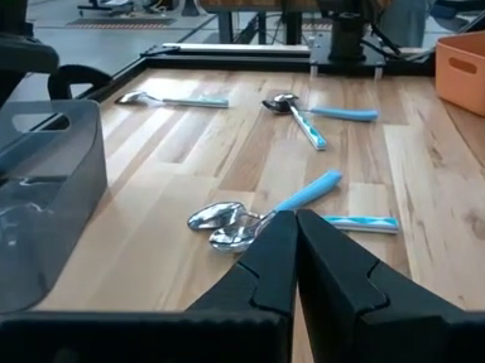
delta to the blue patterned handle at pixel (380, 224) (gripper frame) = 0.086 m to the right, then 0.108 m down, then 0.197 m forward
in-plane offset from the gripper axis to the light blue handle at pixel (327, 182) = 0.051 m to the right, then 0.098 m down
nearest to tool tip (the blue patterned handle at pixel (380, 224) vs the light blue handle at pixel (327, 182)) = blue patterned handle
